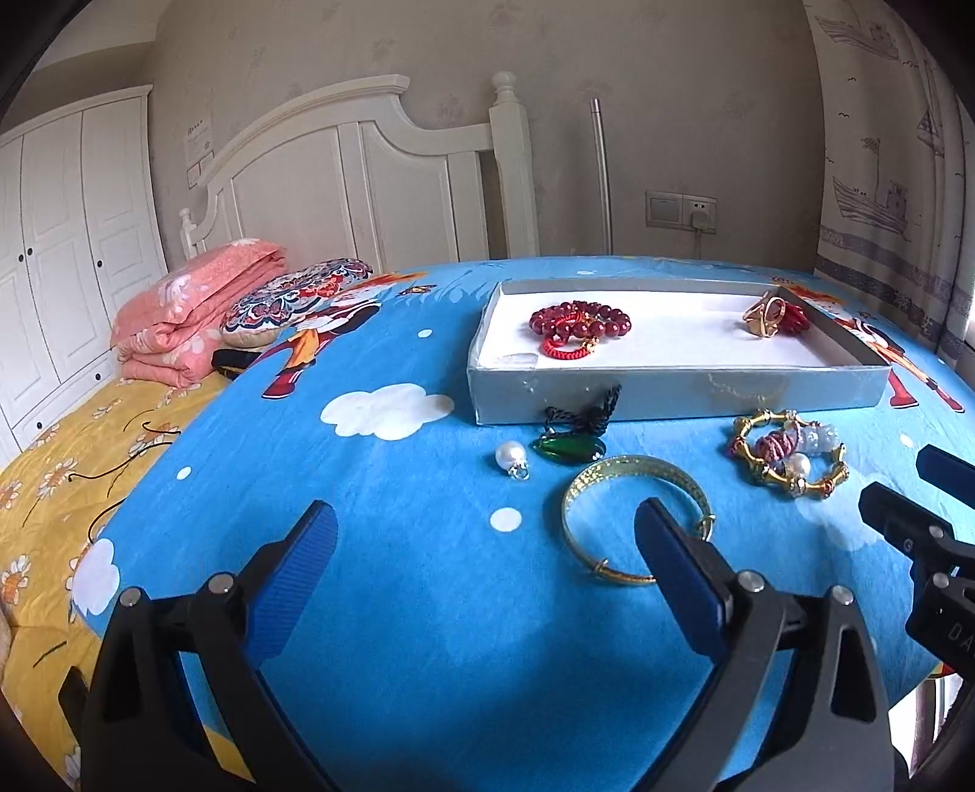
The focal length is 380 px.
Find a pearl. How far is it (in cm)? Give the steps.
Position in the image: (510, 456)
Edge pixels: (509, 441), (513, 478)
Apparent size = √((513 − 509)² + (478 − 441)²) = 37 px
Real size ≈ 1.7 cm
Depth = focal length × real size / apparent size = 380 × 1.7 / 37 = 17.5 cm
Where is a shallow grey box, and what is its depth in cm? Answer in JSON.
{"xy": [677, 390], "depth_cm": 17.4}
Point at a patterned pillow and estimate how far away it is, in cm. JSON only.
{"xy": [293, 299], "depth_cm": 63.7}
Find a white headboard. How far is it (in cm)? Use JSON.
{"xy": [366, 171], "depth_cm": 84.9}
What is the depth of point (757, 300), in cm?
29.0
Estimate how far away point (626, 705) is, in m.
0.078
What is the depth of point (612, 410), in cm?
17.5
